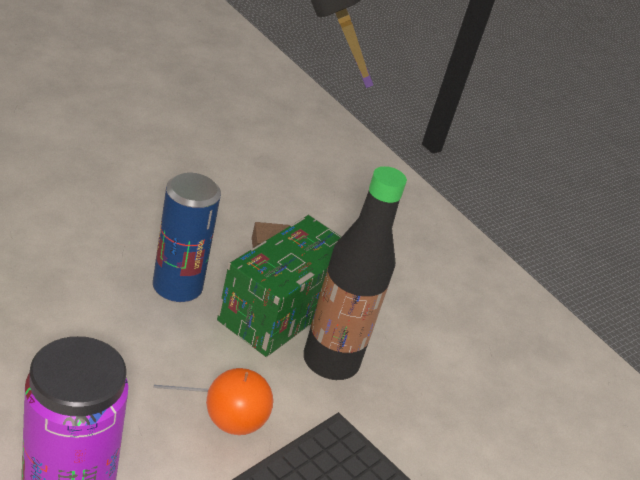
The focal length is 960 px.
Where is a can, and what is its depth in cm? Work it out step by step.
Location: (185, 236)
Opposite edges: (159, 233), (211, 242)
Span in pixels = sqrt((211 - 159)^2 + (242 - 233)^2) = 53 px
True span ≈ 5.1 cm
Distance = focal length * true span / span in pixels = 960 * 5.1 / 53 = 92.4 cm
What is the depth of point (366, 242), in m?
0.864
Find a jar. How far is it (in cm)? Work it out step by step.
Location: (74, 411)
Opposite edges: (24, 406), (125, 410)
Span in pixels = sqrt((125 - 24)^2 + (410 - 406)^2) = 101 px
True span ≈ 7.3 cm
Distance = focal length * true span / span in pixels = 960 * 7.3 / 101 = 69.4 cm
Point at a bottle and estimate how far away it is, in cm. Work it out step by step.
Location: (356, 282)
Opposite edges: (329, 264), (389, 281)
Span in pixels = sqrt((389 - 329)^2 + (281 - 264)^2) = 62 px
True span ≈ 5.7 cm
Distance = focal length * true span / span in pixels = 960 * 5.7 / 62 = 88.3 cm
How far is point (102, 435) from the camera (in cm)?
71.4
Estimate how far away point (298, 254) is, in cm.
97.1
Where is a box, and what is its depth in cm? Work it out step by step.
Location: (277, 285)
Opposite edges: (252, 345), (293, 224)
Span in pixels = sqrt((293 - 252)^2 + (345 - 224)^2) = 128 px
True span ≈ 13.4 cm
Distance = focal length * true span / span in pixels = 960 * 13.4 / 128 = 100.5 cm
